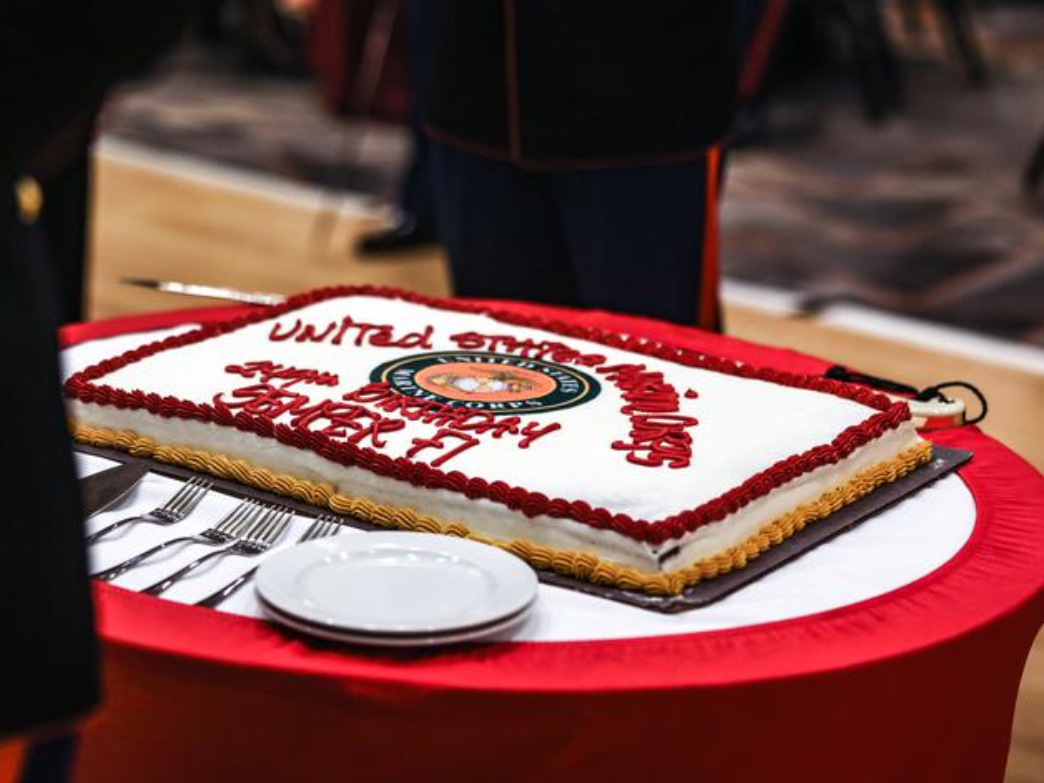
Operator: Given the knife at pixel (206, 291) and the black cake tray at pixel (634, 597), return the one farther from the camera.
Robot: The knife is further away.
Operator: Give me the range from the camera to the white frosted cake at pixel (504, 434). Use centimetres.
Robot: It's 186.1 cm away.
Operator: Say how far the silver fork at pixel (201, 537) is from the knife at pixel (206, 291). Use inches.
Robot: ~23.2 in
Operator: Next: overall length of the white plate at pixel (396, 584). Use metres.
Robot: I'd say 0.166 m.
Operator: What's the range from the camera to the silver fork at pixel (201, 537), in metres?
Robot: Its depth is about 1.796 m.
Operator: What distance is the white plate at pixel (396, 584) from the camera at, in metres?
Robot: Roughly 1.684 m from the viewpoint.
